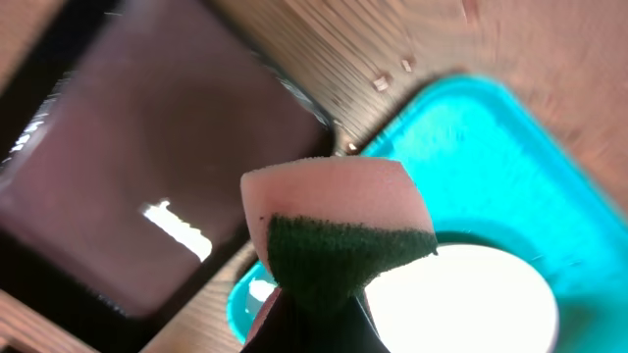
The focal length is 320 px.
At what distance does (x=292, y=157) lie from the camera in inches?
9.97

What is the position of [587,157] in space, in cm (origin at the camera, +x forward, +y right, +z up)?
(26.0, 22.5, 1.7)

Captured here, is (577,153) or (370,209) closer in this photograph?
(370,209)

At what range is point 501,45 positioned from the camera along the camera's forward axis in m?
0.235

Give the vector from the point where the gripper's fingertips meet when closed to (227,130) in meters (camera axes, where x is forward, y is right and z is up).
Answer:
(0.152, -0.067, 0.070)

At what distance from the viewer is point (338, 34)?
0.759 feet

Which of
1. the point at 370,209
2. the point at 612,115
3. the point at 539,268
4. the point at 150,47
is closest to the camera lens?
the point at 370,209

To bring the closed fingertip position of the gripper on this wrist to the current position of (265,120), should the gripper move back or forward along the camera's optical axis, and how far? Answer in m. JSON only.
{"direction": "forward", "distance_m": 0.150}

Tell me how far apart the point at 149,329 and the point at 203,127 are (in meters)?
0.193

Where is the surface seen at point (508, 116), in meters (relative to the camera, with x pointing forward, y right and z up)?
(0.240, 0.147, 0.047)

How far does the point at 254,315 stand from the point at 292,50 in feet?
0.773

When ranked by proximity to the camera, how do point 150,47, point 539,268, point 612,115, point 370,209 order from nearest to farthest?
1. point 370,209
2. point 150,47
3. point 612,115
4. point 539,268

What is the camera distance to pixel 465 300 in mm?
288

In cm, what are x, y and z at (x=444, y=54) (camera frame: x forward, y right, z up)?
(23.6, 9.6, 9.2)

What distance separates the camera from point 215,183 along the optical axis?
0.853 feet

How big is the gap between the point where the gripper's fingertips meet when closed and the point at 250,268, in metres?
0.204

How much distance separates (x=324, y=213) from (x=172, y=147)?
0.209 meters

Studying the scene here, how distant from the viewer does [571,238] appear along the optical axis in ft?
0.911

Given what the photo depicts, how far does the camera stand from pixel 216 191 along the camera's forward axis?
0.262 meters

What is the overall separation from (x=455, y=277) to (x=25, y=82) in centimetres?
37.9

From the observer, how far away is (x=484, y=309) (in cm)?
29.1

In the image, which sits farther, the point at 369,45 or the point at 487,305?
the point at 487,305

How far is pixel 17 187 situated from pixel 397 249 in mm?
317

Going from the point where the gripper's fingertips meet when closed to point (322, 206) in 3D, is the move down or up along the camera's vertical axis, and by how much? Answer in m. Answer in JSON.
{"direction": "up", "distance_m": 0.026}

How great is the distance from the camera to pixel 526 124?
23.9 centimetres

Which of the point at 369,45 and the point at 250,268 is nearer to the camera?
the point at 369,45

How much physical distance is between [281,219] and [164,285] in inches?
10.14
